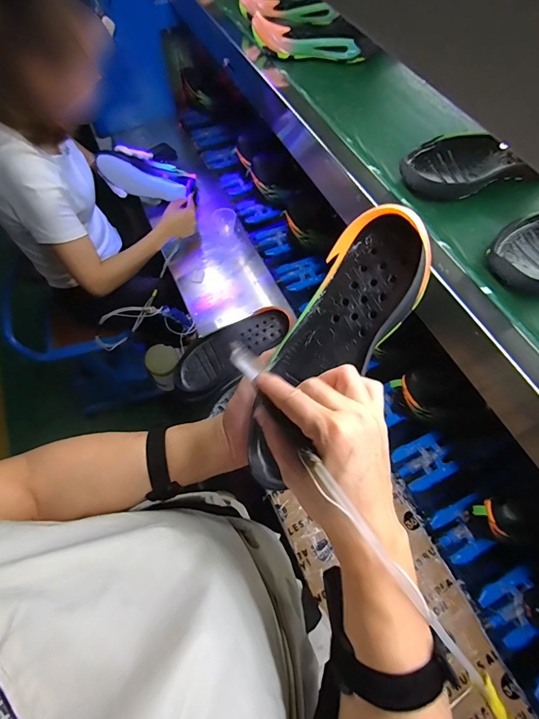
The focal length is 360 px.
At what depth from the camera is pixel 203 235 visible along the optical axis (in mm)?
1050

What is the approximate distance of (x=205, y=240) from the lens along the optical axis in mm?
1043

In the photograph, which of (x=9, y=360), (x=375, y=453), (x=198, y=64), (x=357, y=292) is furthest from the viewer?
(x=9, y=360)

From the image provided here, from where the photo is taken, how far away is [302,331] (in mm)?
375

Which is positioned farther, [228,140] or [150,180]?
[228,140]

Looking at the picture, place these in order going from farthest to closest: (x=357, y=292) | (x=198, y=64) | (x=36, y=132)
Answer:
1. (x=198, y=64)
2. (x=36, y=132)
3. (x=357, y=292)

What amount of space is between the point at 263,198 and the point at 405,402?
749 millimetres

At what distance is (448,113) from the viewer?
25.84 inches

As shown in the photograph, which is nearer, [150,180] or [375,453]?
[375,453]

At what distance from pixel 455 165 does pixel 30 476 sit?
698mm

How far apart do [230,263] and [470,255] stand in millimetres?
644

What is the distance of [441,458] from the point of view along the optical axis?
795 mm

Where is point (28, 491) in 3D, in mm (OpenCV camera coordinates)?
(-235, 129, 354)

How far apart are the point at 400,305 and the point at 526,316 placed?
0.237 metres

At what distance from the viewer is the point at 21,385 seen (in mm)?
1680

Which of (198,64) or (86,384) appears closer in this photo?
(198,64)

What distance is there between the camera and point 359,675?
0.814ft

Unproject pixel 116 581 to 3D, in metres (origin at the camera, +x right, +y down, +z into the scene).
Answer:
(-0.104, 0.151, 0.246)

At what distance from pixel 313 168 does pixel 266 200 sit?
168 mm

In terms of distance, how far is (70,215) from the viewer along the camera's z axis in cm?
79.7

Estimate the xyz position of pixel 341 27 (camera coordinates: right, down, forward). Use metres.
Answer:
(0.151, -0.692, 0.759)

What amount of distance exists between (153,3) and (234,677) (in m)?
1.504

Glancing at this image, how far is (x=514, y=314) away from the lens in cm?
44.3
